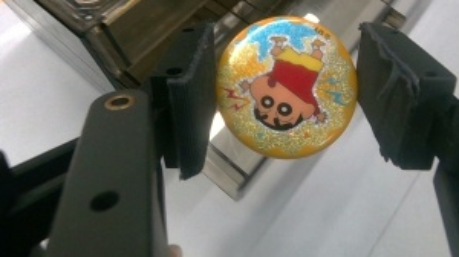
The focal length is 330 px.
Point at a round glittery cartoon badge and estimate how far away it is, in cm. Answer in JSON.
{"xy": [285, 68], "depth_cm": 9.4}
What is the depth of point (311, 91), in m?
0.093
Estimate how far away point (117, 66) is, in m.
0.128
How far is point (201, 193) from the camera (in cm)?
18.3
